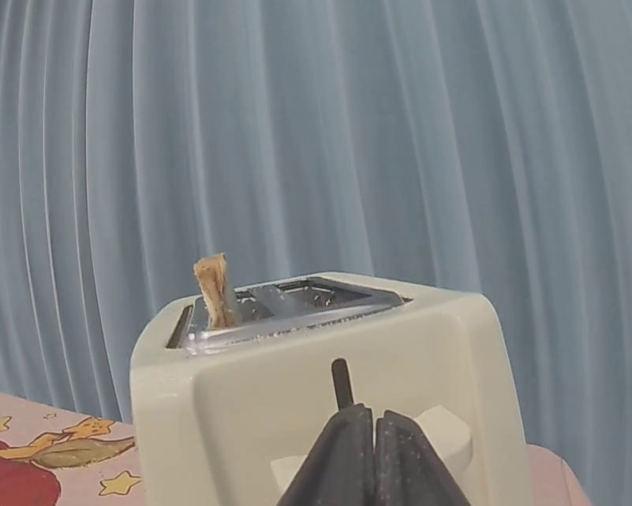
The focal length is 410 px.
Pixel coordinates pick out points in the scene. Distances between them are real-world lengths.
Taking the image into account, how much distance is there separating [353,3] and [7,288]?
1626 mm

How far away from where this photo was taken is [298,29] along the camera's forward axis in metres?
0.860

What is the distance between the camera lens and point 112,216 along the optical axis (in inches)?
43.95

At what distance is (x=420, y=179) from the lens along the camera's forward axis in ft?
2.584

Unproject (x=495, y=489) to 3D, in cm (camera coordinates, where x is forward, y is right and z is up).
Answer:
(11.3, 5.4, -7.7)

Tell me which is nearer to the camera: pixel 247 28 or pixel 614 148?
pixel 614 148

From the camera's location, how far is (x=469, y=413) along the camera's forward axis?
0.114m

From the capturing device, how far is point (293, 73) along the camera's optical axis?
0.866 m

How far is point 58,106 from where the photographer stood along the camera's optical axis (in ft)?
4.003

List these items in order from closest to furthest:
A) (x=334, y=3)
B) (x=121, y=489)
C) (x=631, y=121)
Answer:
(x=121, y=489) < (x=631, y=121) < (x=334, y=3)

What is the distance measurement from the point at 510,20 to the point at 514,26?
17mm

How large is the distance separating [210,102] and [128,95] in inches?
13.81

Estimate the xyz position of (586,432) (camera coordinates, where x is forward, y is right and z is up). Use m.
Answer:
(0.694, 0.533, -0.384)

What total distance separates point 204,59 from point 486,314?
1.027m

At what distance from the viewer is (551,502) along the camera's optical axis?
21.3cm

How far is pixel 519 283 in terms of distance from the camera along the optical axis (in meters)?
0.728

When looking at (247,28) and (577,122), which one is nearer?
(577,122)

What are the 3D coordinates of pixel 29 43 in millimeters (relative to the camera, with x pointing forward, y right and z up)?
(1319, -1143, 767)

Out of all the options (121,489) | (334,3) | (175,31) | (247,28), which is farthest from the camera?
(175,31)

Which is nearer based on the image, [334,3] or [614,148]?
[614,148]

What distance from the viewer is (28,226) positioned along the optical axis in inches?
53.41

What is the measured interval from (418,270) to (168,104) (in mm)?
794

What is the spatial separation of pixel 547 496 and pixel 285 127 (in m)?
0.812
